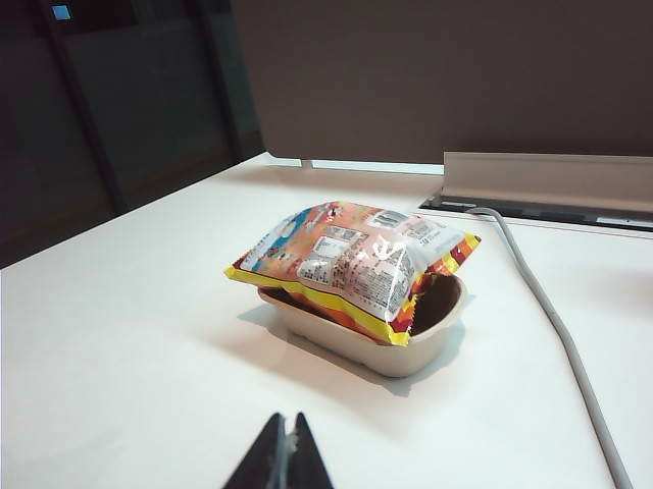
### Find the distance between the box at (408, 347) and the camera. (Unit: cm) A rough figure will do. Format: JSON
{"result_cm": 33}

### How far do the fingertips need to slide left or right to match up with the box at (408, 347) (cm)? A rough figure will do. Format: JSON Count right as positive.
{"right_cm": 6}

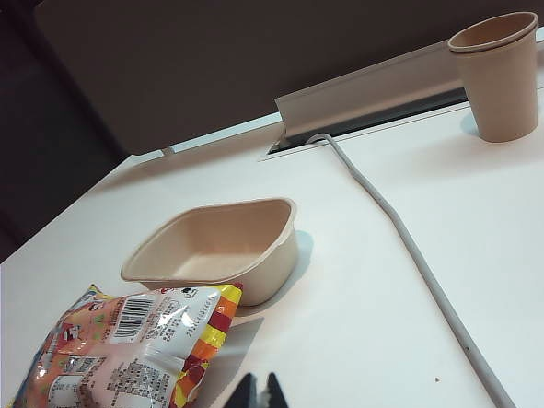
### Find the distance between the box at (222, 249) and the camera. (Unit: cm) A rough figure will do. Format: JSON
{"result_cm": 45}

### How far do the fingertips need to slide left or right to match up with the box (cm)? A rough figure will do. Format: JSON Positive means right.
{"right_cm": -8}

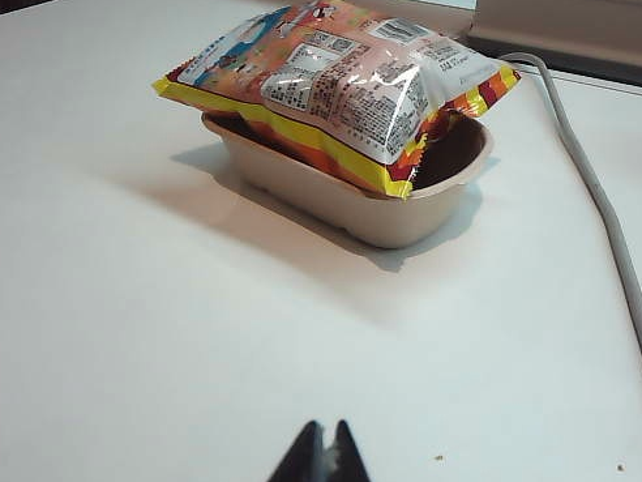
### Find the distance between the bag at (338, 81) and the camera. (Unit: cm) A rough figure will do. Format: JSON
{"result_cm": 31}

